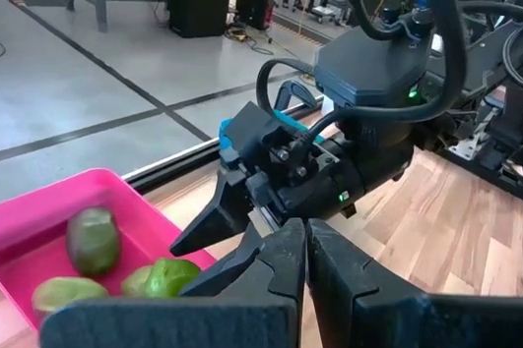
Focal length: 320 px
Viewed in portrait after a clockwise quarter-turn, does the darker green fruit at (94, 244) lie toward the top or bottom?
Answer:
top
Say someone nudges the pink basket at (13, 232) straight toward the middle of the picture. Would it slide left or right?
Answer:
right
